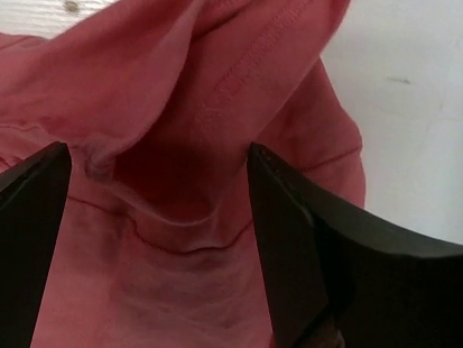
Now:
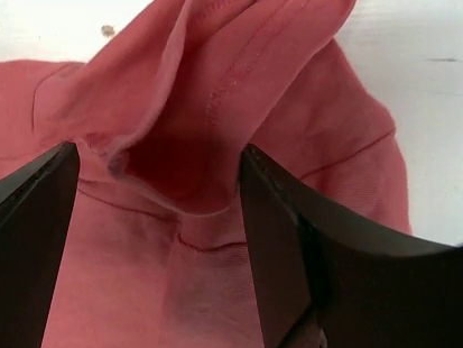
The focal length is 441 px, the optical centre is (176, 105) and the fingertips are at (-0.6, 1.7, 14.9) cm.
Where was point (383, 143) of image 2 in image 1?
[349, 158]
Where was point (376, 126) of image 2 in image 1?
[343, 140]
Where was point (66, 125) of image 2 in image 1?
[19, 104]
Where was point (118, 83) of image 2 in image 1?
[84, 66]
